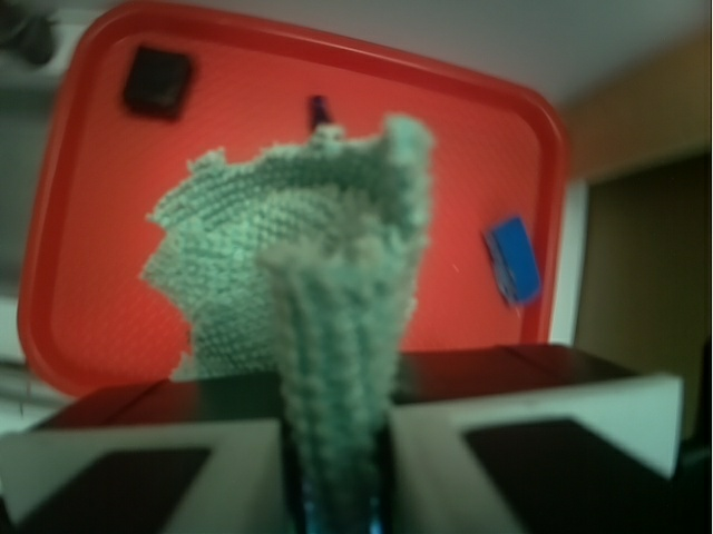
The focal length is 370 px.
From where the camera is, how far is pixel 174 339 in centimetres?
25.5

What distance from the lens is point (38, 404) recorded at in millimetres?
245

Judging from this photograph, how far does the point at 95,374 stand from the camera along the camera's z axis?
0.805 ft

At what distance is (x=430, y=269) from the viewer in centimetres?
28.0

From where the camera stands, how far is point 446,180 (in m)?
0.282

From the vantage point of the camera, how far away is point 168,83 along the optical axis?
244mm

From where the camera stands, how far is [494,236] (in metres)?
0.278

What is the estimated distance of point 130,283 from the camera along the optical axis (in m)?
0.250
